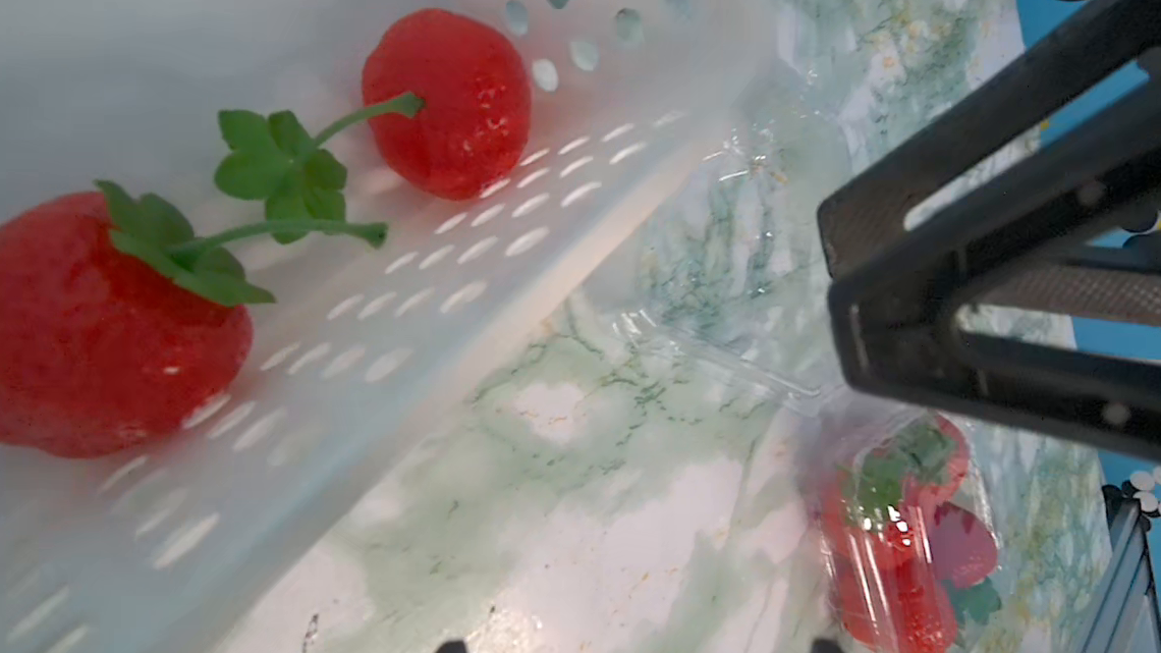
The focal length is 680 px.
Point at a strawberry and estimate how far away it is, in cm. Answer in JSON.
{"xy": [440, 57], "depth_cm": 15.4}
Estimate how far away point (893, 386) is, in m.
0.10
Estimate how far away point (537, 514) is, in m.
0.19
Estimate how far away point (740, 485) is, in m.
0.25
